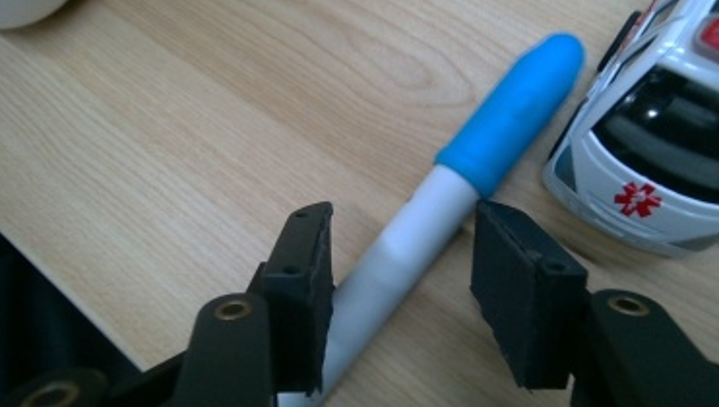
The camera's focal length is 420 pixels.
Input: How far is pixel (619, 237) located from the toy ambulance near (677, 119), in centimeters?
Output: It's about 2.9 centimeters.
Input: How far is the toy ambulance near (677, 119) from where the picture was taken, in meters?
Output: 0.080 meters from the camera.
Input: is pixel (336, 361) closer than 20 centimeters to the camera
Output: Yes
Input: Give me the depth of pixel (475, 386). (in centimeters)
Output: It's about 10.3 centimeters away.
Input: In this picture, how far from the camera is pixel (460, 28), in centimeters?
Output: About 12.6 centimeters from the camera.
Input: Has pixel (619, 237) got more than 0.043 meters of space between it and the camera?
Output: Yes
